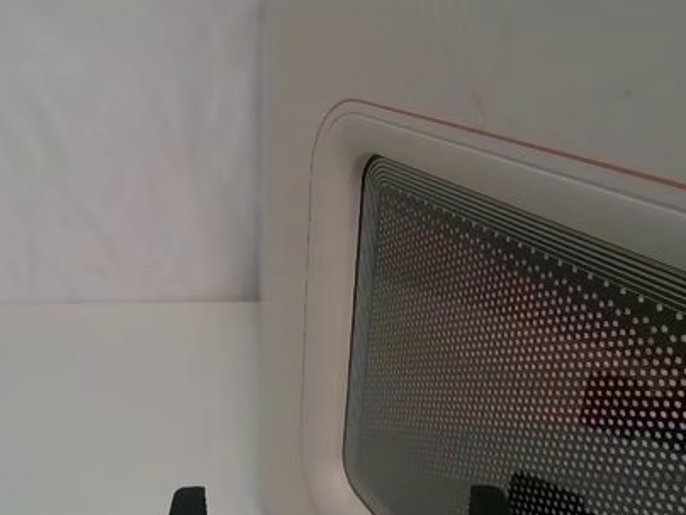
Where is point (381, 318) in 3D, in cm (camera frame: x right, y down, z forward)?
(1.3, 2.1, 22.8)

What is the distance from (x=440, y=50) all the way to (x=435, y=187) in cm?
3.9

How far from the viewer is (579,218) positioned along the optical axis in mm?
141

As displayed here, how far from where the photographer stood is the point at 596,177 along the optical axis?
13.3cm

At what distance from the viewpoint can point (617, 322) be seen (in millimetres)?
146

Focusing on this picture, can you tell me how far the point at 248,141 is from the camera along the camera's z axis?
0.536m

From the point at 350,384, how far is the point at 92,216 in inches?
14.07

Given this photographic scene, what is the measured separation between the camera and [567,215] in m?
0.144

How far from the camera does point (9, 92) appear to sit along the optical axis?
19.15 inches

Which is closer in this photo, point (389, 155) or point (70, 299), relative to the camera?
point (389, 155)

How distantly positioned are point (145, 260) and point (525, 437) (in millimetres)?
441

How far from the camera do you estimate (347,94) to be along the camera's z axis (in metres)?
0.207

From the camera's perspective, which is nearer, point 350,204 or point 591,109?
point 591,109

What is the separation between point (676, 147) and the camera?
0.118m

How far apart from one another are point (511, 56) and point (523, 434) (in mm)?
93

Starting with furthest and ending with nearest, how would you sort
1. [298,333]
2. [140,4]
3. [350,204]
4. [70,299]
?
[70,299] → [140,4] → [298,333] → [350,204]

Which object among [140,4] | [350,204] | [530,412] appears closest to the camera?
[530,412]

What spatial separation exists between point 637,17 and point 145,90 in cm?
44.1

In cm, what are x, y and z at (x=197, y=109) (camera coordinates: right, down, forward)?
(-11.2, -11.4, 51.8)

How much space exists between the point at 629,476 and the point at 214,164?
440 millimetres

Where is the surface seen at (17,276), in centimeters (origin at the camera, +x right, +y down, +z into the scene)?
(-27.1, 1.5, 54.3)

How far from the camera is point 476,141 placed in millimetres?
161
